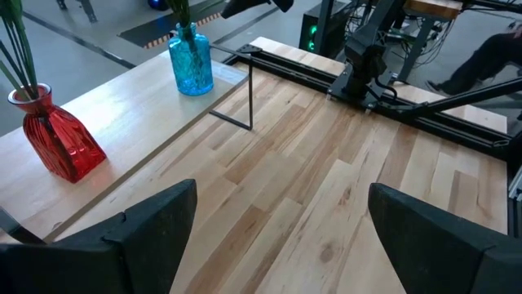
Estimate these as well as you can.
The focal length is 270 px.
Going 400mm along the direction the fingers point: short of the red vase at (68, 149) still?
no
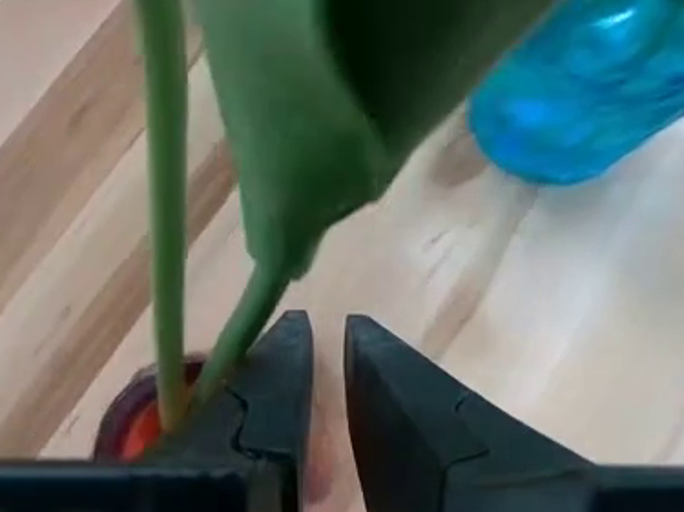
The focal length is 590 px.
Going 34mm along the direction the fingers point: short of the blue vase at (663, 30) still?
yes
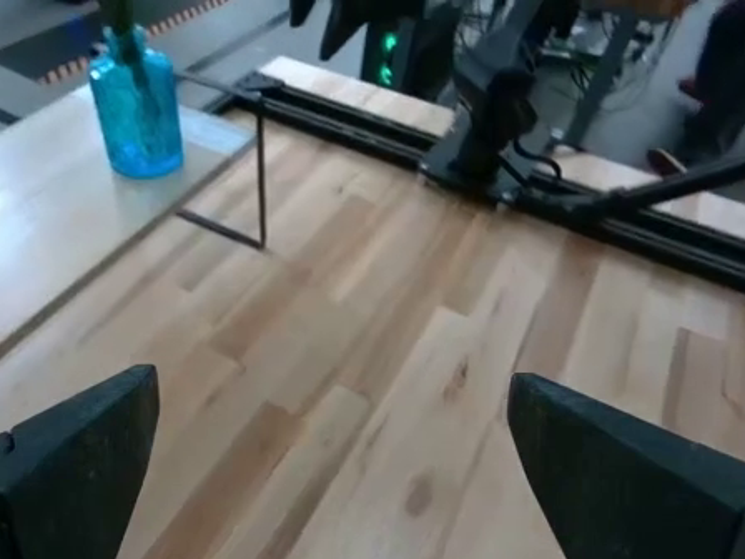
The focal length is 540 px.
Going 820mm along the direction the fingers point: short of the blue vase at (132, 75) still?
no
